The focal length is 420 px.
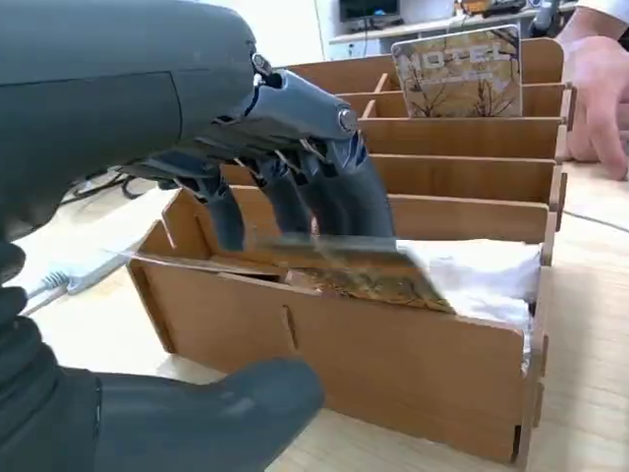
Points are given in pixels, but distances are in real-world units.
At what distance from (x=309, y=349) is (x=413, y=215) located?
3.08 inches

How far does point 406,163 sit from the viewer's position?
0.21 metres

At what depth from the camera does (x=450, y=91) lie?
20.0 cm

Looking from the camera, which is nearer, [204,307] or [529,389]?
[529,389]

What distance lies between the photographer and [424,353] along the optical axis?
6.28 inches

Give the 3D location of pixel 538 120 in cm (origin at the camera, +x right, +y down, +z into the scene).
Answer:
(10.3, -5.3, 19.2)

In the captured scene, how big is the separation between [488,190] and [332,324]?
0.10m

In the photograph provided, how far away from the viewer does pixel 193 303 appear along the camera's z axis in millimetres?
222

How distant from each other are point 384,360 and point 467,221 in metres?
0.07

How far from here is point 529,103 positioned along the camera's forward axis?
21.0 centimetres

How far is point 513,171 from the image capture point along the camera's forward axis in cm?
18.6

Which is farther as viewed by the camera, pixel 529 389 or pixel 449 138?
pixel 449 138

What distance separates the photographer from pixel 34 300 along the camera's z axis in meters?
0.35

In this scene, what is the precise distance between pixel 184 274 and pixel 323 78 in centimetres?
16.4

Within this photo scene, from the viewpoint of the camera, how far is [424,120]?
0.711 feet

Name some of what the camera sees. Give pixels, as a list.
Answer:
- brown card [366,281]

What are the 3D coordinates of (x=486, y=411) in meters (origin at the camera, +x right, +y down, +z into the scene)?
(0.066, 0.068, 0.160)
